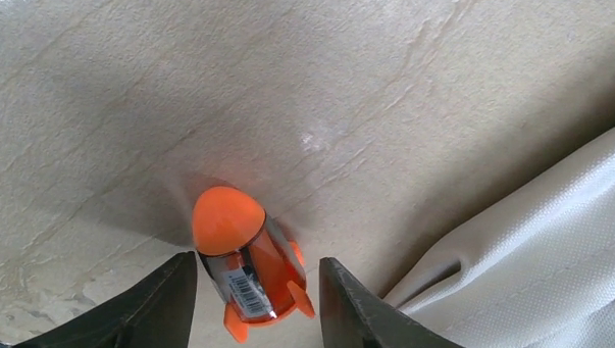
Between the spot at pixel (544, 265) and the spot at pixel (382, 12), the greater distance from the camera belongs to the spot at pixel (544, 265).
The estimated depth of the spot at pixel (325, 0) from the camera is 11.6 cm.
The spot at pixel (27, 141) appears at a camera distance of 12.0 cm.
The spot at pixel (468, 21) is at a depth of 12.9 cm.
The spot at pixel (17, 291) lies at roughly 15.1 cm from the camera.
